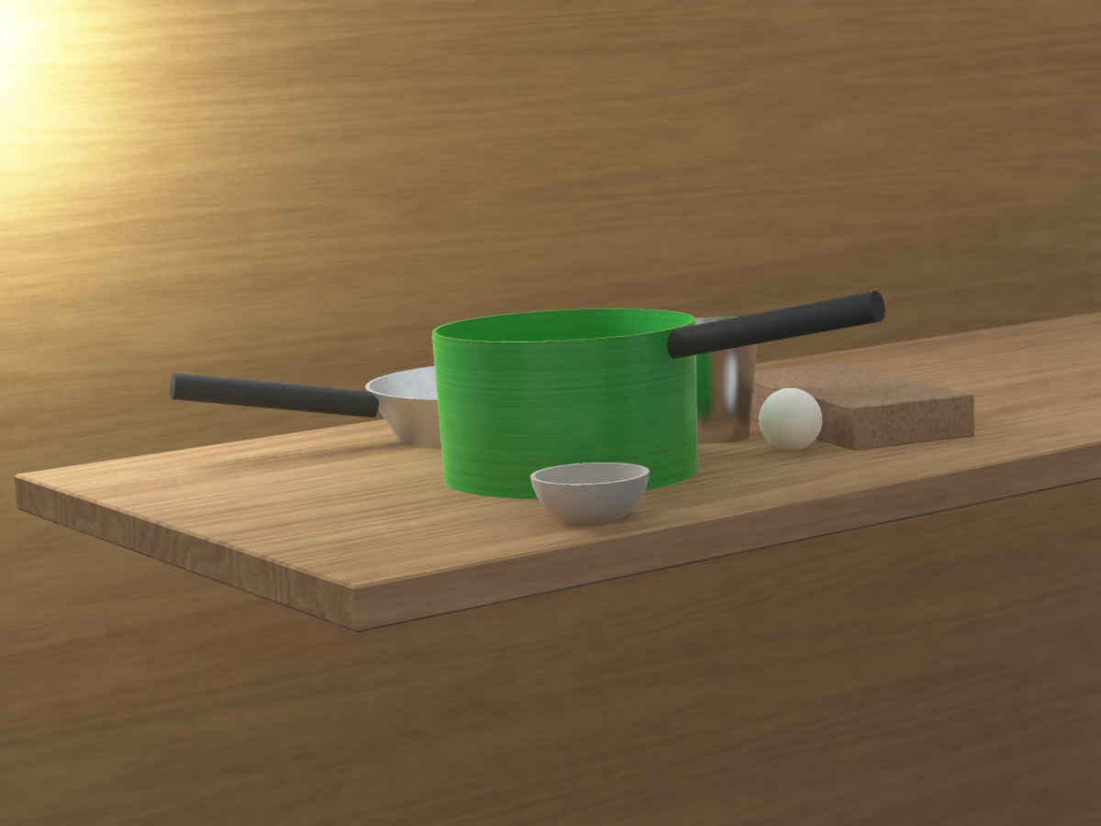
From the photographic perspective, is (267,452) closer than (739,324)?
No

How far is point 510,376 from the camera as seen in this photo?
166.4 cm

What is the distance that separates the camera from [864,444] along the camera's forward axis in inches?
71.14

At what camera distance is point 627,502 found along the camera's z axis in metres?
1.56

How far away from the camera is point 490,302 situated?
2373mm

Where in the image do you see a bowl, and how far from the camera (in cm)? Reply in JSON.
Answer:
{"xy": [590, 491], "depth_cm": 154.6}

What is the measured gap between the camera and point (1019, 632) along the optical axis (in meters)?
2.86

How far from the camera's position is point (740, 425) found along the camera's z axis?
6.134 ft

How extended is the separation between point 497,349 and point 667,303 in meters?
0.86

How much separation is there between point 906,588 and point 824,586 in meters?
0.13

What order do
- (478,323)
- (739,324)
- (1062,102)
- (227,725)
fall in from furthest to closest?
(1062,102) → (227,725) → (478,323) → (739,324)

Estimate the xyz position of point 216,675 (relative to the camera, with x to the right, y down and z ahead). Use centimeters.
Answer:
(-32.3, 25.4, 223.9)

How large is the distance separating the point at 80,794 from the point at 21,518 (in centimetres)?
27.2

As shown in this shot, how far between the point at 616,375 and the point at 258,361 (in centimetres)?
65.6

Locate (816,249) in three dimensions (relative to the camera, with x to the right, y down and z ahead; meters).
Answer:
(0.300, -0.185, 2.613)

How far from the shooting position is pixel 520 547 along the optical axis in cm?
151.4

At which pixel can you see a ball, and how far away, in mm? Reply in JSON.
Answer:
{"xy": [790, 419], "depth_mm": 1790}

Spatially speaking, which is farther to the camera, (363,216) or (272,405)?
(363,216)

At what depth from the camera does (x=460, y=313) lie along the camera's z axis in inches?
92.67
